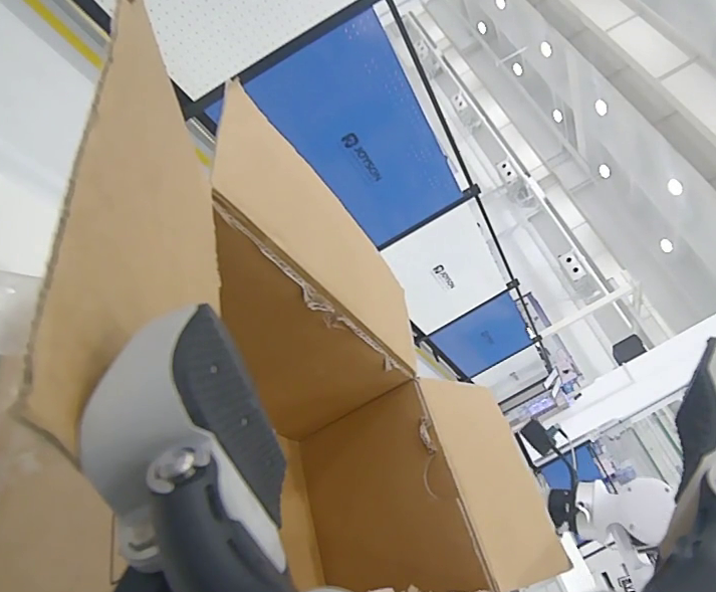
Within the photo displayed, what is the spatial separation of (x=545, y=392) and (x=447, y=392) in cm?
600.3

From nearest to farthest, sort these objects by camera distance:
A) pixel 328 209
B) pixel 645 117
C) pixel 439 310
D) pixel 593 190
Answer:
pixel 328 209
pixel 439 310
pixel 645 117
pixel 593 190

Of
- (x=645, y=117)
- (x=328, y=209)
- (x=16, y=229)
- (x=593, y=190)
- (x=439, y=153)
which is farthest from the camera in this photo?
(x=593, y=190)

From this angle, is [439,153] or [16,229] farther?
[439,153]

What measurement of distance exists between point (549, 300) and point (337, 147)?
238.62 inches

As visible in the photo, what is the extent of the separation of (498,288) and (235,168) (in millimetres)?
4021

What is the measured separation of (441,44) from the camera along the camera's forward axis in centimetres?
938.5

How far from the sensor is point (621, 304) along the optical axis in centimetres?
732.4

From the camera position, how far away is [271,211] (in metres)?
0.37

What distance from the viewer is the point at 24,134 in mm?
1538

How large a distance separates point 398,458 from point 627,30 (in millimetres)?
8294

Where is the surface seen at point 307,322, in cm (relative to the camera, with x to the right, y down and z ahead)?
(-4.1, 2.2, 41.6)

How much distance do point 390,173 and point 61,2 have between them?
164.8cm

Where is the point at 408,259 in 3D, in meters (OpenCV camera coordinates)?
(0.378, -0.274, 3.629)

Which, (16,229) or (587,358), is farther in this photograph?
(587,358)

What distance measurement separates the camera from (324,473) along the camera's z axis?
1.691 feet

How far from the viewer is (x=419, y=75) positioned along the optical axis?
8.214 ft

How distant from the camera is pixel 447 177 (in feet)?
10.06

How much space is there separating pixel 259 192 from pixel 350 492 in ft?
1.00

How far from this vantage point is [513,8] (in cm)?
842.4

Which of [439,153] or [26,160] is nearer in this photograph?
[26,160]

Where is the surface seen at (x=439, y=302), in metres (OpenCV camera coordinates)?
(0.707, 0.049, 4.170)

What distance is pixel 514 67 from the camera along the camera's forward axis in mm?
8914
